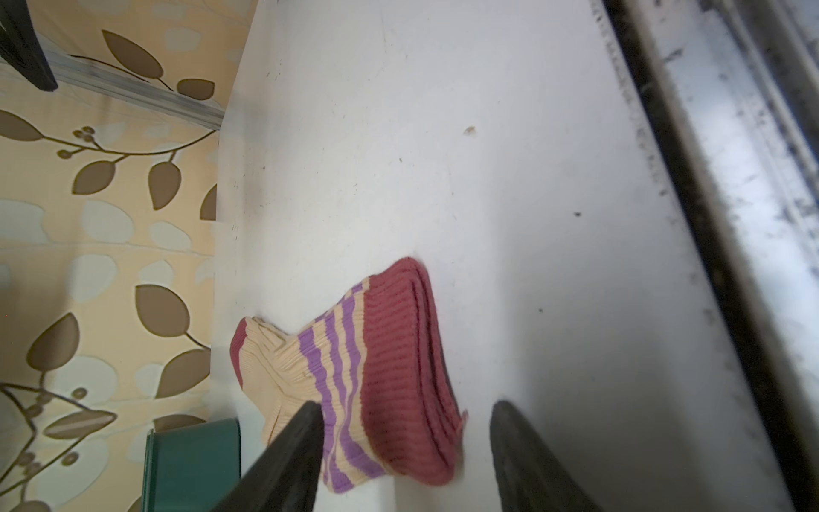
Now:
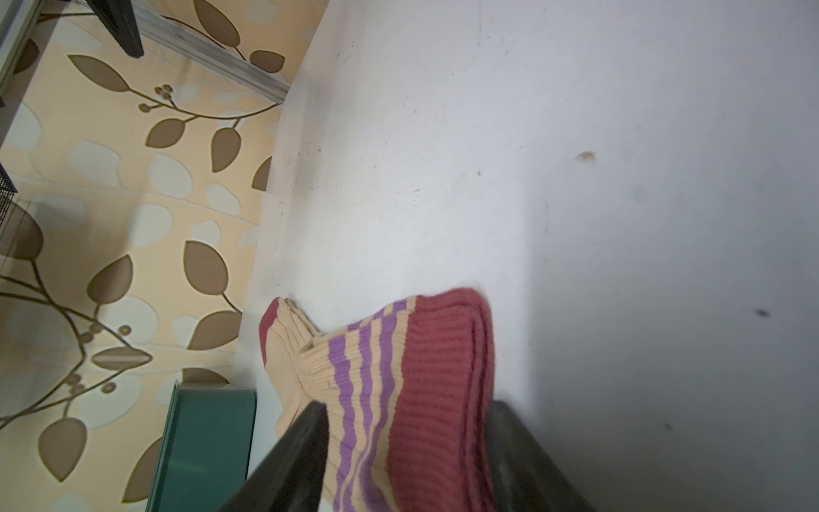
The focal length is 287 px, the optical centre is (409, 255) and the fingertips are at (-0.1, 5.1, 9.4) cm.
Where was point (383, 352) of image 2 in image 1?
[347, 331]
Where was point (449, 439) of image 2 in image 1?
[408, 379]
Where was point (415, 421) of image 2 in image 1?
[380, 377]
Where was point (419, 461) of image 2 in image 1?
[387, 407]
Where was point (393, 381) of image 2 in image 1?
[359, 352]
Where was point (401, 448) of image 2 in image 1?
[371, 403]
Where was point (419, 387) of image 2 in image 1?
[380, 349]
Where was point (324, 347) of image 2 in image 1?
[295, 342]
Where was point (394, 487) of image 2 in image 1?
[370, 437]
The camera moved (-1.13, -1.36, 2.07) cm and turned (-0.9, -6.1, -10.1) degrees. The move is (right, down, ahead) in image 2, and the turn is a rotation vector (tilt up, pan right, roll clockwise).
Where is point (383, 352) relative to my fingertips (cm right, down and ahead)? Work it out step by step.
Match in image 1: (347, 331)
Lens distortion: small
Corrected for the turn = (347, 331) rotated by (0.9, 6.1, 10.1) degrees = (367, 316)
Parallax in y = 316 - 352 = -36 px
Pixels from centre = 316 - 255 = 61 px
Depth = (focal length * move down - pixels from centre * move ahead) / parallax = (287 * (-1.36) - 61 * 2.07) / (-36) = (-390.32 - 126.27) / (-36) = -516.59 / (-36) = 14.3 cm
Right of the camera: about -1.3 cm
Down from the camera: about 4.5 cm
Offset = (right, down, depth) - fingertips = (-1.3, 4.5, 14.3) - (-0.1, 5.1, 9.4) = (-1.2, -0.6, 4.9) cm
Would closing now pinch that exact spot? no
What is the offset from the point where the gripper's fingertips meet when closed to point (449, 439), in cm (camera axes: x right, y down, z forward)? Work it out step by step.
Match in image 1: (408, 379)
Lens distortion: small
Corrected for the turn = (408, 379) rotated by (0.9, 6.1, 10.1) degrees = (417, 374)
Parallax in y = 374 - 439 = -65 px
Pixels from centre = 374 - 255 = 119 px
Depth = (focal length * move down - pixels from centre * move ahead) / parallax = (287 * (-1.36) - 119 * 2.07) / (-65) = (-390.32 - 246.33) / (-65) = -636.65 / (-65) = 9.8 cm
Right of the camera: about 1.4 cm
Down from the camera: about 5.9 cm
Offset = (right, down, depth) - fingertips = (1.4, 5.9, 9.8) - (-0.1, 5.1, 9.4) = (1.5, 0.8, 0.4) cm
Would closing now pinch that exact spot? yes
